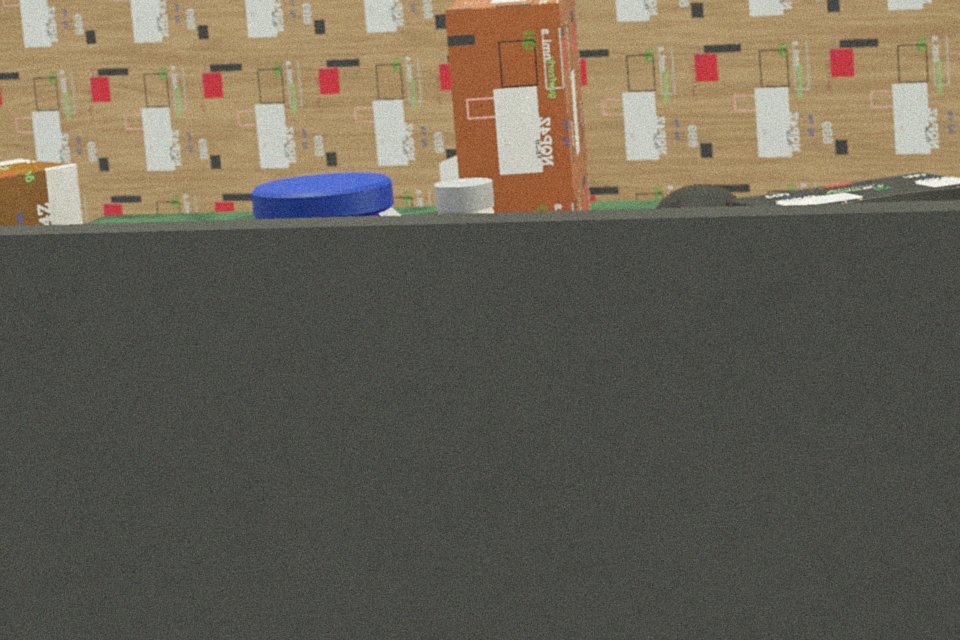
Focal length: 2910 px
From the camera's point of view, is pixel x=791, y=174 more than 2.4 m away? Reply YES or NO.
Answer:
YES
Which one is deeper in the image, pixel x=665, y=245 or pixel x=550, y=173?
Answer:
pixel x=550, y=173
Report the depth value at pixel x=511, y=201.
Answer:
1.62 m
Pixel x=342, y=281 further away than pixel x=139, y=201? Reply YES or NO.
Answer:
NO
